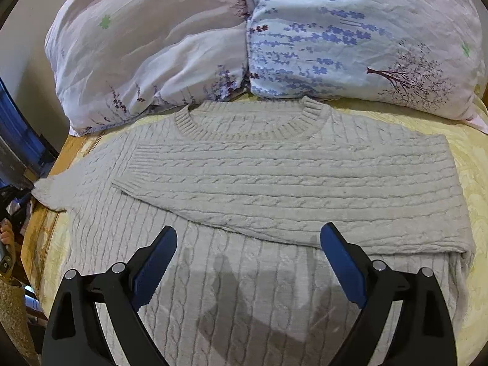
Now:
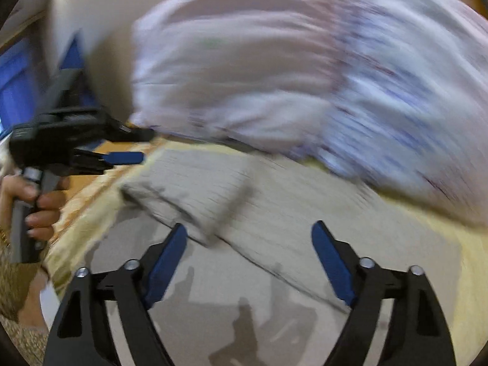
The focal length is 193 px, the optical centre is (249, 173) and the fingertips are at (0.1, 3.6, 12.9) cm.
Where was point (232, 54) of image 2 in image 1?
[129, 19]
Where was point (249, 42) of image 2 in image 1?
[142, 1]
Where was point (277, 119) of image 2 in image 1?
[188, 64]
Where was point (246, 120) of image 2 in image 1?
[159, 79]
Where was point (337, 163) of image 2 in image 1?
[269, 87]
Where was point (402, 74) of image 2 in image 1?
out of view
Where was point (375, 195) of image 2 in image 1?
[325, 106]
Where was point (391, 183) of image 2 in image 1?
[337, 89]
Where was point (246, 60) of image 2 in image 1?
[143, 20]
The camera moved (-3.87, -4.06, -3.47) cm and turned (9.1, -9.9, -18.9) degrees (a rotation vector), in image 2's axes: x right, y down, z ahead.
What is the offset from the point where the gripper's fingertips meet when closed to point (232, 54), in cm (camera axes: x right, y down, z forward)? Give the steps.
Match in image 1: (129, 19)
Lens distortion: too large to triangulate
Estimated depth ≈ 26.2 cm
Right of the camera ≈ -2.7 cm
Down from the camera ≈ -18.9 cm
Offset = (right, down, depth) − fingertips = (-2.7, -18.9, 26.2) − (0.1, 3.6, 12.9) = (-2.8, -22.5, 13.3) cm
Is that point where the fingertips would close? no
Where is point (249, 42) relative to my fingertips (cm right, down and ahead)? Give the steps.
Match in image 1: (142, 1)
Lens distortion: too large to triangulate
Estimated depth ≈ 24.3 cm
Right of the camera ≈ 0.0 cm
Down from the camera ≈ -19.9 cm
Offset = (right, down, depth) − fingertips = (0.0, -19.9, 24.3) − (0.1, 3.6, 12.9) = (-0.1, -23.5, 11.4) cm
Is that point where the fingertips would close? no
